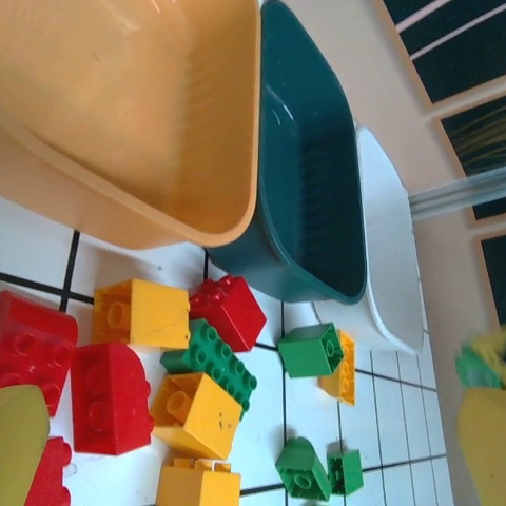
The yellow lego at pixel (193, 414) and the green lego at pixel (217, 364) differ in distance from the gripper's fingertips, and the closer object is the yellow lego.
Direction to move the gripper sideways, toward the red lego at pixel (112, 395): left.
